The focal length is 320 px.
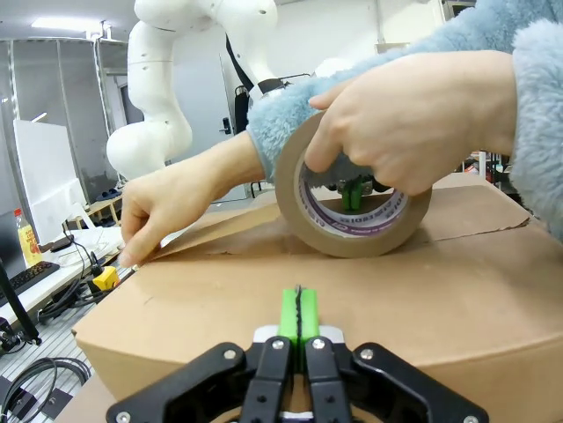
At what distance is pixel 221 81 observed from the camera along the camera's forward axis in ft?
11.762

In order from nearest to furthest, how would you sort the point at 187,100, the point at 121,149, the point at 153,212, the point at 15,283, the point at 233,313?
the point at 233,313, the point at 153,212, the point at 121,149, the point at 15,283, the point at 187,100

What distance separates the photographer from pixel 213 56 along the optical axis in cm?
349.2

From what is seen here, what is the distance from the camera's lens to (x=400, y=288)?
6.94 inches

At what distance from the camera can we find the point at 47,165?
0.831 metres

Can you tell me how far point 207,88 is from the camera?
364.4cm

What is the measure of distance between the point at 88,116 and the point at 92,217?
3.604 feet

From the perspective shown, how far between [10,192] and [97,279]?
2.343 metres

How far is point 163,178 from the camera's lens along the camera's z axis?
0.269 m

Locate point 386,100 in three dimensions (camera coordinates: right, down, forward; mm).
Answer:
(58, -66, 160)

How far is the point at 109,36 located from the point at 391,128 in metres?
4.015

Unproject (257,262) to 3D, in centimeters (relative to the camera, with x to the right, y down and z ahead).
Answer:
(-1.9, 3.4, 24.4)

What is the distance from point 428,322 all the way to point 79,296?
2.631 feet

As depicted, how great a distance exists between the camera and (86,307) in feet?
2.229

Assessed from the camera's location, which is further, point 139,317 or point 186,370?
point 139,317

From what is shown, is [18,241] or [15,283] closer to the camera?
[15,283]

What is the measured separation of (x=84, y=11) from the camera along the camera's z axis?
2.198m
